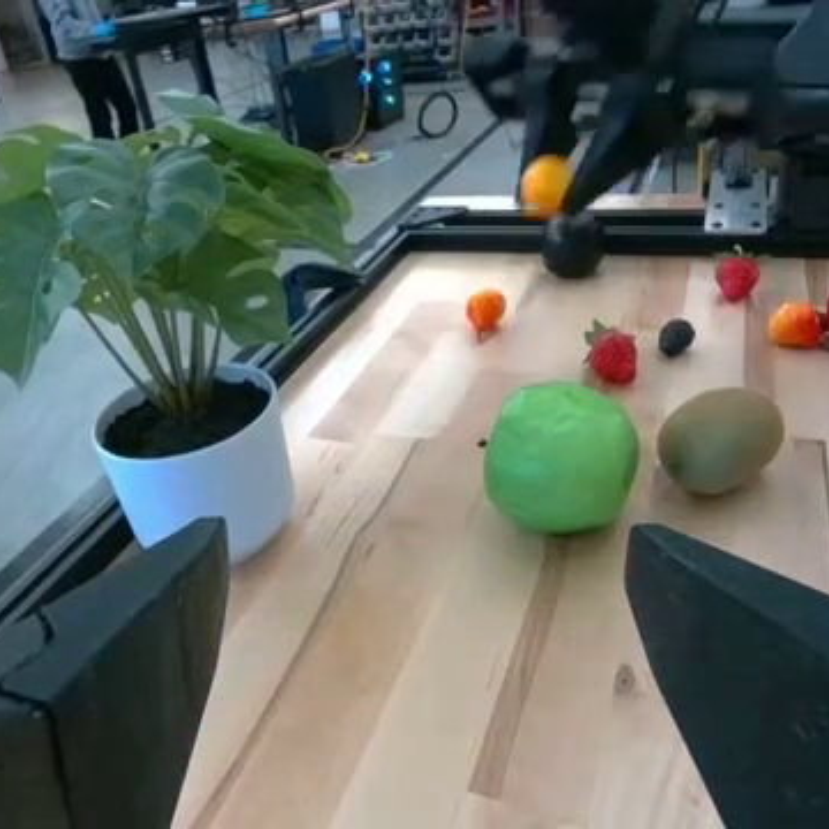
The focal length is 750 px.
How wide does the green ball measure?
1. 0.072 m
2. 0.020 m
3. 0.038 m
1. 0.072 m
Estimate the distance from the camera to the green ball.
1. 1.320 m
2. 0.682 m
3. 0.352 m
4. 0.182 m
3. 0.352 m
